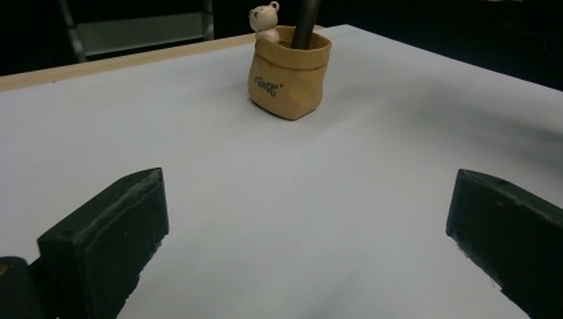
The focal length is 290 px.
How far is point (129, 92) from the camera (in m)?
0.324
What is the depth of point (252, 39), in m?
0.593
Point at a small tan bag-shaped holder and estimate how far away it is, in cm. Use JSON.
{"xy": [288, 69], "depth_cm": 27.7}
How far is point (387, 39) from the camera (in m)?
0.619
